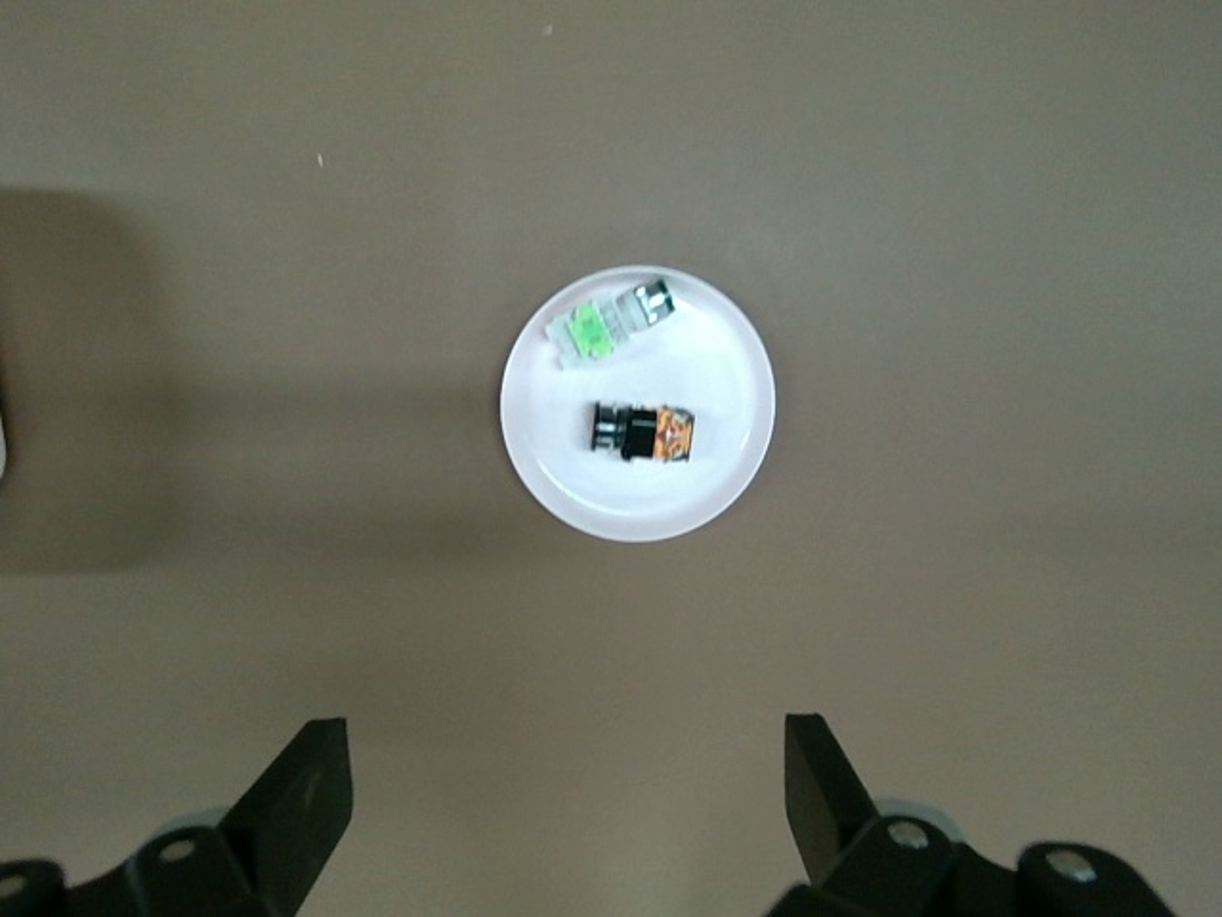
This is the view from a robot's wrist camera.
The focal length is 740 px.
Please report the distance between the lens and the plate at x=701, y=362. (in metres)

0.502

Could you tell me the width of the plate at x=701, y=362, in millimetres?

185

